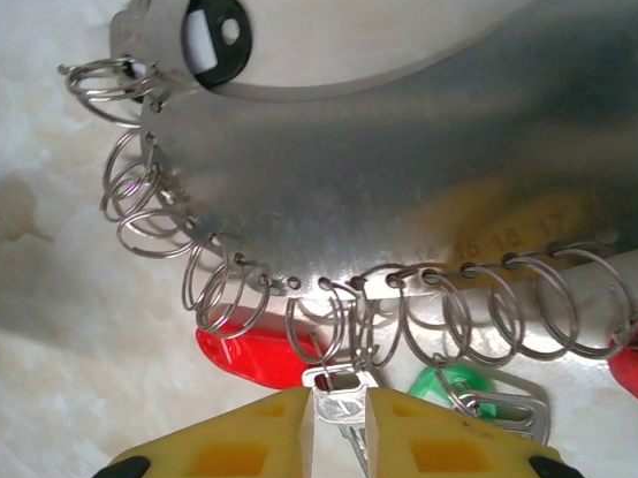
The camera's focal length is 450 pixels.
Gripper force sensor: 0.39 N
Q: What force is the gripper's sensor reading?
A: The gripper's force sensor reads 0.39 N.
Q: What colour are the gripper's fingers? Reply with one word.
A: Yellow
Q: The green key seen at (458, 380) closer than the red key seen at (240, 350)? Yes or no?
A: yes
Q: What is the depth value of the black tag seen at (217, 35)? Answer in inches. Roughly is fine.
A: 5 inches
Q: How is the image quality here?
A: The picture is bright enough to see the objects clearly, though it is a little soft and grainy.
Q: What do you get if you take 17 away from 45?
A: You get 28.
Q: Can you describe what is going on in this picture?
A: A curved, shiny metal plate with holes along its edge holds many thin metal rings, and some coloured tags or keys lie near it. A gripper with yellow fingers reaches in from the bottom and is closed around or right next to a small silvery metal piece. Everything rests on a pale, mottled surface.
